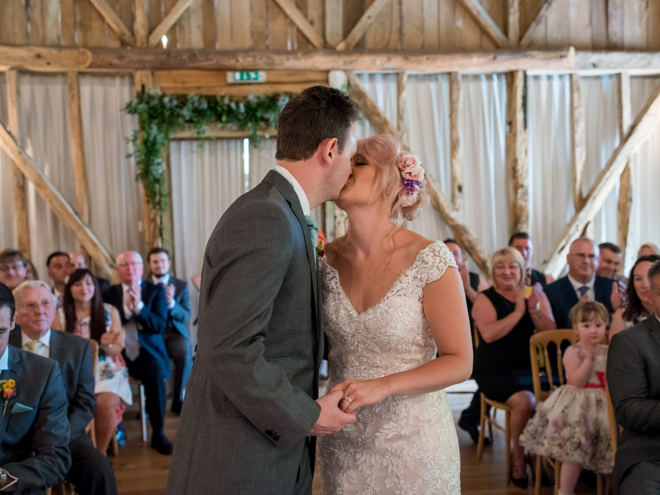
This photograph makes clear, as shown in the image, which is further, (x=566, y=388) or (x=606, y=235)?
(x=606, y=235)

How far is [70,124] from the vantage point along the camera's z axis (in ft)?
23.4

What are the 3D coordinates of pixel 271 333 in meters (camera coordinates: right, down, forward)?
(-0.16, 0.23, 1.59)

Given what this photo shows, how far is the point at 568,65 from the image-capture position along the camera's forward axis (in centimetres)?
747

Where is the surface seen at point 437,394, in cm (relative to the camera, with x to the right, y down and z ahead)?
(39, 53, 215)

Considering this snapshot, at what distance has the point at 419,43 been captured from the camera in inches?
296

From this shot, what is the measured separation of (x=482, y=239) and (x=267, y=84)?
334cm

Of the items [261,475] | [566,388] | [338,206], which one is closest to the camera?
[261,475]

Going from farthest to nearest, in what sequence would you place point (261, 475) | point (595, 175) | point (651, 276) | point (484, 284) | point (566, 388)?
point (595, 175), point (484, 284), point (566, 388), point (651, 276), point (261, 475)

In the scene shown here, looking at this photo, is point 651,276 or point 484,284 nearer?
point 651,276

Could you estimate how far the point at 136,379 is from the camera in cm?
545

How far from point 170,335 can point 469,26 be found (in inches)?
207

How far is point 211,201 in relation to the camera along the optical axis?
730 cm

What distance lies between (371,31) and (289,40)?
3.42 feet

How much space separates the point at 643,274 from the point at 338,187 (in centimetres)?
289

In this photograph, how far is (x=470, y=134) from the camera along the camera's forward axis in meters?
7.69

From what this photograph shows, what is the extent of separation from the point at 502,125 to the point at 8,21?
6.20 meters

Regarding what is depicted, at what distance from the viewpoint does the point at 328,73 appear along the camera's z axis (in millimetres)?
7223

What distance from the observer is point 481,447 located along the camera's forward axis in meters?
4.68

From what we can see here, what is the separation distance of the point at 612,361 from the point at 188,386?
85.4 inches

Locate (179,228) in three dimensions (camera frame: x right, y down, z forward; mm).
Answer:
(-1847, -226, 7243)

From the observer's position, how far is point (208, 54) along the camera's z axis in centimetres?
694
